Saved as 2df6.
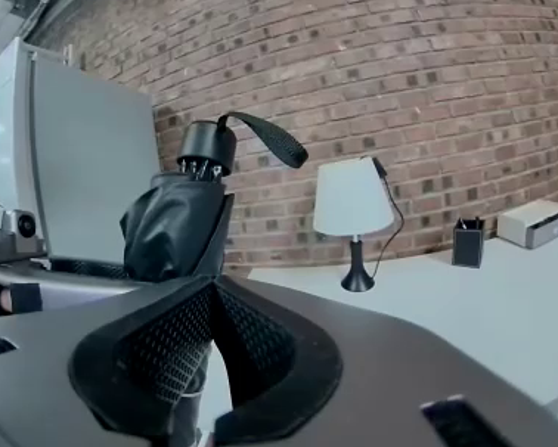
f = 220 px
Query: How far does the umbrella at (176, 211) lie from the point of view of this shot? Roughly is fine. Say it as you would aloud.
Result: Eleven centimetres.
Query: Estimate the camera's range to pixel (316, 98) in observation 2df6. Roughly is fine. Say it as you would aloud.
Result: Sixty-nine centimetres.
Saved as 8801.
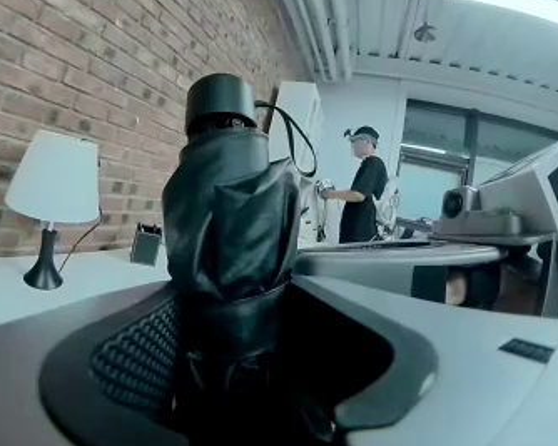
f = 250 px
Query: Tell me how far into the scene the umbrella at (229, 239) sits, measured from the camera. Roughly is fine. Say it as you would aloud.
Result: Nine centimetres.
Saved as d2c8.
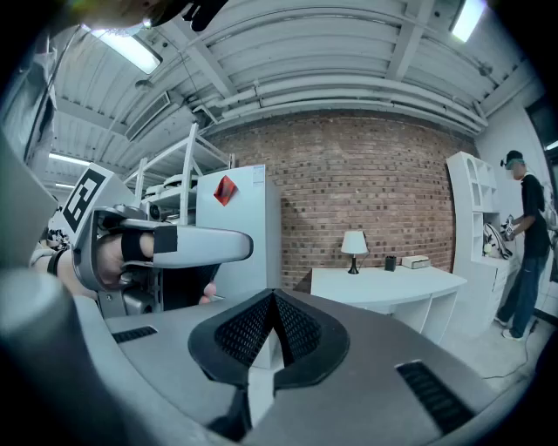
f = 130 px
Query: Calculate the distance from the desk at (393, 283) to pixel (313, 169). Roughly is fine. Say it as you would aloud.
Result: One hundred twenty centimetres.
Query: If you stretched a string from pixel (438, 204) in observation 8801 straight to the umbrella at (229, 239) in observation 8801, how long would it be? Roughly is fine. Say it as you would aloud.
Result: Three hundred fifty-five centimetres.
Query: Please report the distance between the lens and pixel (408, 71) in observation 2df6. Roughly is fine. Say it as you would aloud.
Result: Sixty-three centimetres.
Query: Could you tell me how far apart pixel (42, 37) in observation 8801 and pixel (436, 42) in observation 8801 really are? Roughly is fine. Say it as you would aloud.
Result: Three hundred sixteen centimetres.
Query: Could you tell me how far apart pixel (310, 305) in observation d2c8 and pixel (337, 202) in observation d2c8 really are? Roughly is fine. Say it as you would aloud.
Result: One hundred twenty-eight centimetres.
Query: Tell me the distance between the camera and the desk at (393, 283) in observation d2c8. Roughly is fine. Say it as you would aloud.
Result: Seventy centimetres.
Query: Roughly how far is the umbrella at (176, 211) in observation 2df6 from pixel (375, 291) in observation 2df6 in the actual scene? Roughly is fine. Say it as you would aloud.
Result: Sixty-six centimetres.
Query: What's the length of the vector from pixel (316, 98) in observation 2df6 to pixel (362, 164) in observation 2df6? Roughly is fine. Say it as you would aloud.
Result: Thirty-one centimetres.
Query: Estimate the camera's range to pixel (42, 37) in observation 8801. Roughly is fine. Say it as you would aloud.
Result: Thirty-three centimetres.
